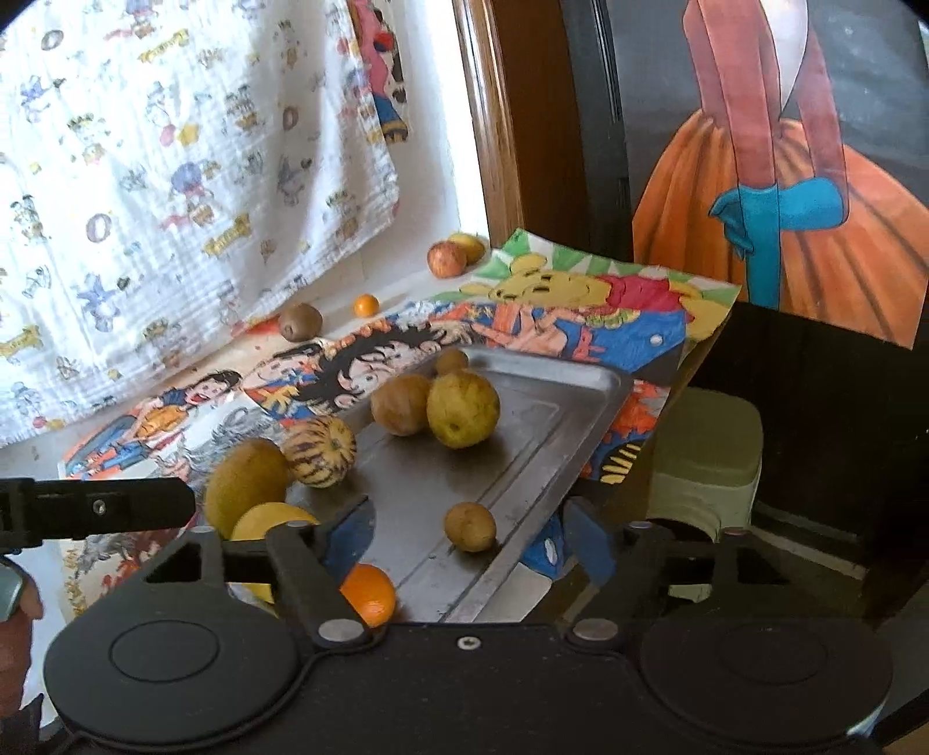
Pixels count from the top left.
> If x-coordinates increased from the right edge toward the left edge, would the apple have a lower x-coordinate than the kiwi?
A. yes B. no
A
> Would the lens need a shorter focus distance for the striped melon than for the kiwi?
A. no B. yes
B
> To keep the kiwi from colliding with the apple, which sideways direction in the image should it not be moved, right or left?
A. right B. left
A
> Standing equally far from each, which of the small brown fruit at 471,526 or the kiwi would call for the shorter focal length to fill the shot?
A. the kiwi B. the small brown fruit
A
> If the striped melon is towed to the left on screen, is it being pulled toward the small brown fruit at 471,526?
A. no B. yes
A
> If the image is cropped to the columns between its left edge and the small brown fruit at 471,526's center, is the striped melon's center inside the crop?
A. yes B. no
A
